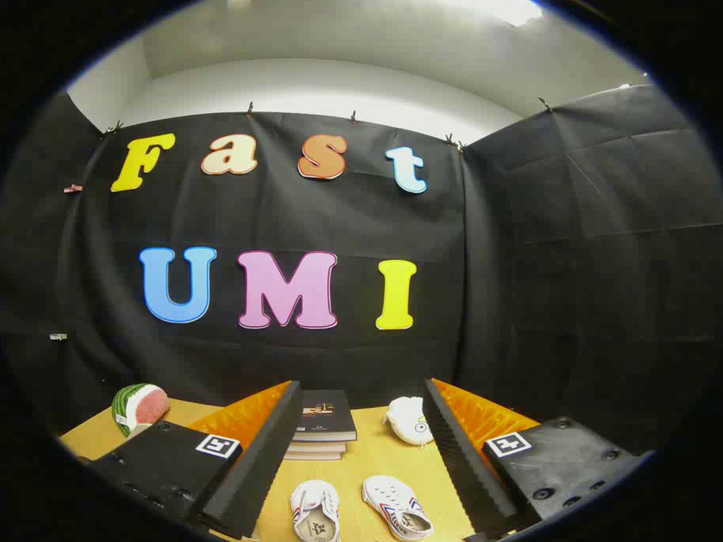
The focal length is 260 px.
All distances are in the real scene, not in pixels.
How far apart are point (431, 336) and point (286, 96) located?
1.516m

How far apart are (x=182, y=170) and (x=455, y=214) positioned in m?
1.267

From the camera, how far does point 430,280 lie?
3.560ft

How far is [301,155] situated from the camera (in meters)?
0.965

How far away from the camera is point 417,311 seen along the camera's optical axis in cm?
104.7

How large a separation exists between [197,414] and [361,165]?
1.282 m

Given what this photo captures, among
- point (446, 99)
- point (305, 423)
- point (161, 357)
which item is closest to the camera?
point (305, 423)

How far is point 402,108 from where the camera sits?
47.79 inches

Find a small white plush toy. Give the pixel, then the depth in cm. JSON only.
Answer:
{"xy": [407, 420], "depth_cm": 53.9}

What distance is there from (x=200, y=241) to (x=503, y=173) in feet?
4.319

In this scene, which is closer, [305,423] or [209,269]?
[305,423]

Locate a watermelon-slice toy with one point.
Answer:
(140,405)

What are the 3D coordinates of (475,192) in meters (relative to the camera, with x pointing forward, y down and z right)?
(1.176, -0.466, 0.578)

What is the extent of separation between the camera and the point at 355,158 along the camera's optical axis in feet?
3.410

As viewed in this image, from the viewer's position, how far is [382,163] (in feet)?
3.564

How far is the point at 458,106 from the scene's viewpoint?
1.372 metres

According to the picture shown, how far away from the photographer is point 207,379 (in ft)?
2.501

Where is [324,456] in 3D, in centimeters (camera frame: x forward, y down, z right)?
(44.8, 49.2, -8.9)

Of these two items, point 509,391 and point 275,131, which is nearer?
point 509,391
